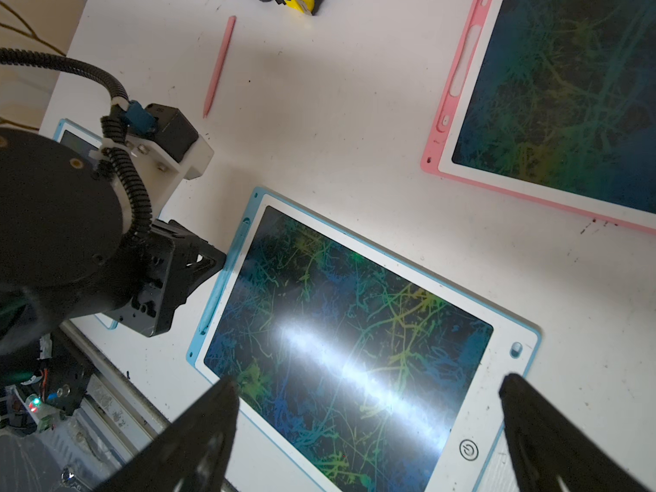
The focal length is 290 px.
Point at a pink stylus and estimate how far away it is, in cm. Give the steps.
Pixel: (219, 65)
Edges: (204, 117), (233, 16)
Size in the image = √((233 - 204)² + (117 - 16)²) = 105 px
Actual size ≈ 12.0 cm
Distance = focal length · actual size / size in the image = 290 · 12.0 / 105 = 33.1 cm
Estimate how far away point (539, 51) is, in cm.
22.4
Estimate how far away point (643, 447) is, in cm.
17.7
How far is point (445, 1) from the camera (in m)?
0.258
